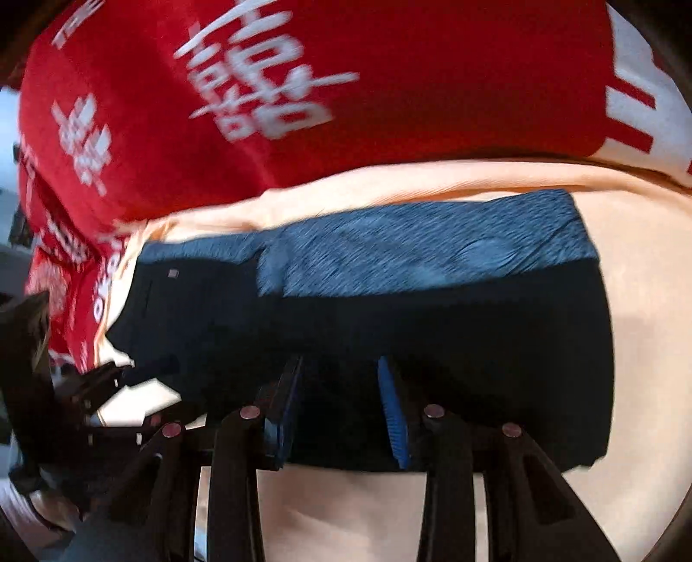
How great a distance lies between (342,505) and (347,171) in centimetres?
28.6

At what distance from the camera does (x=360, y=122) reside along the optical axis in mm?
175

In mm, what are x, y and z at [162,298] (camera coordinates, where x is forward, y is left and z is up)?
(306, 242, -6)

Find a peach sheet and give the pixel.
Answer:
[649, 303]

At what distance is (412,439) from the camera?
69 millimetres

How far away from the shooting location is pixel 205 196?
12.41 inches

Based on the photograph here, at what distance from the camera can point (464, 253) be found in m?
0.164

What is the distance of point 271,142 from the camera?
215 mm

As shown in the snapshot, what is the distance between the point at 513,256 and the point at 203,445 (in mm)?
191

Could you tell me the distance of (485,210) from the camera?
163 mm

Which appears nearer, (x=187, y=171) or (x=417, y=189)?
(x=417, y=189)

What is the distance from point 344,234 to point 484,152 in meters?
0.137

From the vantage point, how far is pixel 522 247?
5.72 inches

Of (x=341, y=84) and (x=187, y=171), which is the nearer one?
(x=341, y=84)

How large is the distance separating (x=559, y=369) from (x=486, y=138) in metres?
0.170

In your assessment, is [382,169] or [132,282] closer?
[382,169]

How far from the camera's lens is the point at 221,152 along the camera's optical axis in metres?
0.246

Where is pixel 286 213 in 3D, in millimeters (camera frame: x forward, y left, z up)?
(274, 57, 87)
